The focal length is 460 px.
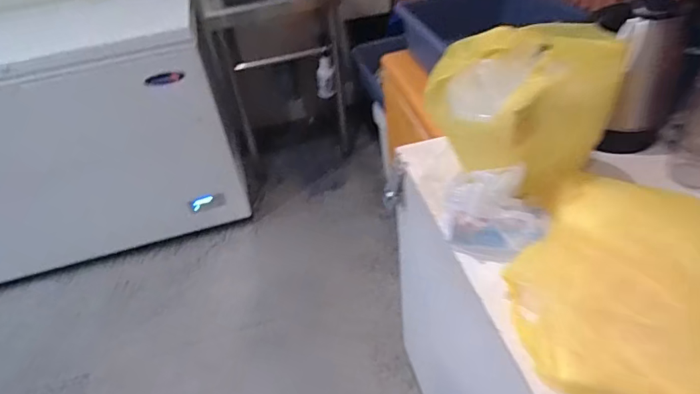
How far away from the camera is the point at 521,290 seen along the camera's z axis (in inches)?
23.79

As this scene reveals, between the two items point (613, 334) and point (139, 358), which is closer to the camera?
point (613, 334)

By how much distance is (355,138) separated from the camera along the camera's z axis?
7.227ft

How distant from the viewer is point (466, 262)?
2.224ft

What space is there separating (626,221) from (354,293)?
103.8 cm

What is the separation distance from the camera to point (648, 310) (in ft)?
1.75

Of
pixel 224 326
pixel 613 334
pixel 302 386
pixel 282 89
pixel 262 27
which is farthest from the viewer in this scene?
pixel 282 89

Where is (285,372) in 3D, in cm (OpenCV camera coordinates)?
(-20.0, 54.5, 144.3)

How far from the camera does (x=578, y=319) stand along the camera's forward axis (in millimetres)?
560

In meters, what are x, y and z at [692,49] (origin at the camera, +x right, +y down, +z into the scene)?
(0.545, -0.235, 0.739)

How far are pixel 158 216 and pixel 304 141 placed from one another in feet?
2.49

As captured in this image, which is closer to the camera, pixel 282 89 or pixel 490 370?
pixel 490 370

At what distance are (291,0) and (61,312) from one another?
1.41 metres

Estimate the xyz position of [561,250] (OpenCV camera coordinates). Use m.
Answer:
(0.280, 0.070, 0.615)

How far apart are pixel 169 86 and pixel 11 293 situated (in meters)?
0.98

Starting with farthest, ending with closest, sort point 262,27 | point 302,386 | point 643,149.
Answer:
point 262,27 → point 302,386 → point 643,149

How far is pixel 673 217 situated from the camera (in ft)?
1.90

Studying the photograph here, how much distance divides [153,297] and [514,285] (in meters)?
1.45

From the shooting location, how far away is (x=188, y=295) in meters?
1.66

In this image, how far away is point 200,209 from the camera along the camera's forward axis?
5.879 feet

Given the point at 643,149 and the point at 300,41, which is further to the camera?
the point at 300,41

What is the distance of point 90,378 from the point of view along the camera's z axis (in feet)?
4.88

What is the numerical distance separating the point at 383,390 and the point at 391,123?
796mm
